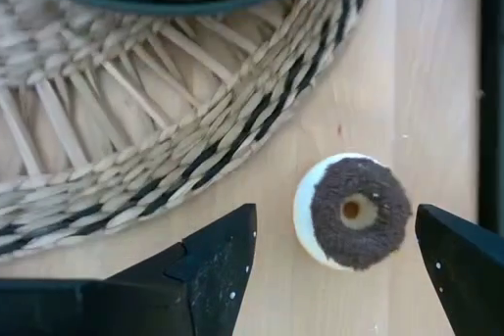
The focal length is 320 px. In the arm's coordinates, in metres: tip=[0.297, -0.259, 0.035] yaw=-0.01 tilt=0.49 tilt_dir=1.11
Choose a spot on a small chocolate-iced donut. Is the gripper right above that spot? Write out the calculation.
Small chocolate-iced donut: pixel (354, 212)
Spot straight below the gripper: (319, 216)
Offset right in the image ~ 0.016 m
Offset up in the image ~ 0.001 m
Image right, in the arm's axes = (cos(yaw), sin(yaw)) = (cos(-0.01), sin(-0.01)) = (1.000, -0.010)
Image up, in the arm's axes = (-sin(yaw), cos(yaw)) = (0.010, 1.000)
Move = offset right * image right + offset up * image up = 0.016 * (1.000, -0.010) + 0.001 * (0.010, 1.000) = (0.016, 0.001) m
New position = tip + move = (0.297, -0.259) + (0.016, 0.001) = (0.313, -0.258) m
Length of the move = sqrt(0.016**2 + 0.001**2) = 0.016 m
Lined up (within 0.02 m)? 0.016 < 0.02, so yes
